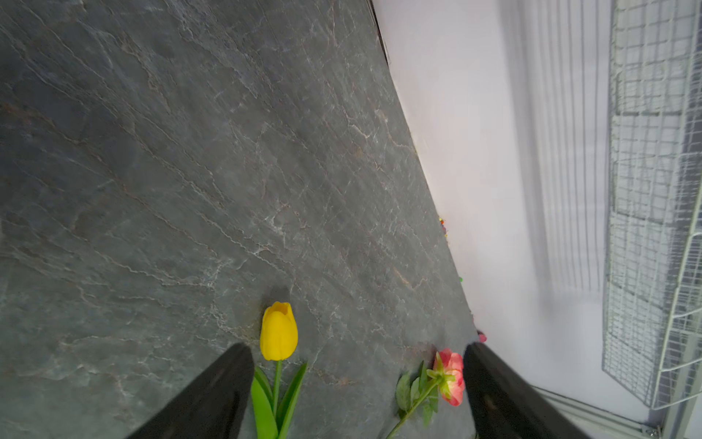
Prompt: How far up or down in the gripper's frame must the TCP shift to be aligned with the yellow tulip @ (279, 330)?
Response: Down by 9.3 cm

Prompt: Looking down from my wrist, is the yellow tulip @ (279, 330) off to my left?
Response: Yes

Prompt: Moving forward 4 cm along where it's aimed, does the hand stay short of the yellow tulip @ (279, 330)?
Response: Yes

